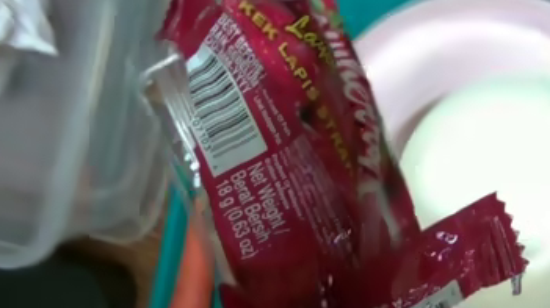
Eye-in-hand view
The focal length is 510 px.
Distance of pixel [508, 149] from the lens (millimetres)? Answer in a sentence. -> Seen from the camera, pixel [508, 149] lies at a depth of 238 mm.
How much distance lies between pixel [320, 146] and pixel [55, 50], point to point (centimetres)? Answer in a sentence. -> Measured in 3D, the distance from pixel [320, 146] to pixel [55, 50] is 24.6 cm.
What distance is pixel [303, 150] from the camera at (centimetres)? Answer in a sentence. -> From the lens, pixel [303, 150] is about 11.0 cm away.
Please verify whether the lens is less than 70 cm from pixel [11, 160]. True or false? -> true
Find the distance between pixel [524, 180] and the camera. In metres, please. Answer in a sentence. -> From where the picture was taken, pixel [524, 180] is about 0.246 m away.
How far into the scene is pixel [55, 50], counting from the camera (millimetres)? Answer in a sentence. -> Looking through the camera, pixel [55, 50] is about 309 mm away.
